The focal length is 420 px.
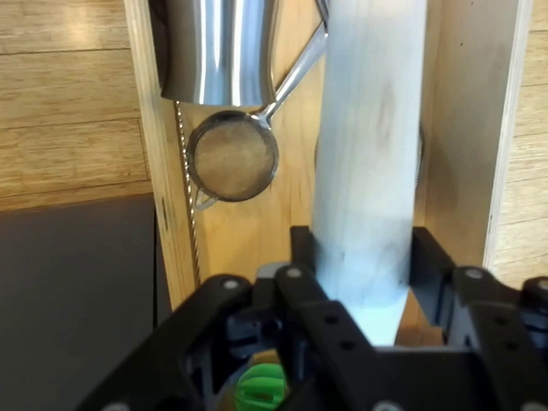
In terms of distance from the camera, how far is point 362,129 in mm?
143

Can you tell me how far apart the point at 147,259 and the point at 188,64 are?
1.309ft

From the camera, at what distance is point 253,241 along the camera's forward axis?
0.384m

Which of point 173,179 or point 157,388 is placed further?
point 173,179

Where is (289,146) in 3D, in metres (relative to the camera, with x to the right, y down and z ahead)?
(0.013, -0.051, 0.363)

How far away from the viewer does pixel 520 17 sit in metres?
0.288

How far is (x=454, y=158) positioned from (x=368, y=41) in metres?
0.266

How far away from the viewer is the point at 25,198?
35.30 inches

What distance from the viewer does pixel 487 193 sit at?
33.8 cm

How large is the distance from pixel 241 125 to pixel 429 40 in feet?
0.605

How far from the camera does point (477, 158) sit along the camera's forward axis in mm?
344

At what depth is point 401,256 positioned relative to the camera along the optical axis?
0.498ft

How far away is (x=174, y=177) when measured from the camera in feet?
0.931

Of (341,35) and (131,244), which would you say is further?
(131,244)

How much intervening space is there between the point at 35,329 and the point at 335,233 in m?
0.437

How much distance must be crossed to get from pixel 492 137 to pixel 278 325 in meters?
0.281

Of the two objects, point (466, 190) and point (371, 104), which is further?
point (466, 190)

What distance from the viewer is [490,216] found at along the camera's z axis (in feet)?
1.116

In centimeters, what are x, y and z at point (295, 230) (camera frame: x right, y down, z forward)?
(0.8, 0.9, 15.9)

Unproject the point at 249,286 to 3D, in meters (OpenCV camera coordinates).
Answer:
(-0.007, 0.023, 0.119)

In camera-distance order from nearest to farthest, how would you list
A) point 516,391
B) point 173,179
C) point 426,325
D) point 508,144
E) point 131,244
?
point 516,391 → point 173,179 → point 508,144 → point 426,325 → point 131,244

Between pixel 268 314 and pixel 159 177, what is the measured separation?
164 millimetres

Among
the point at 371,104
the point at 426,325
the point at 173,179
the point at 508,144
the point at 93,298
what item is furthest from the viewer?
the point at 93,298
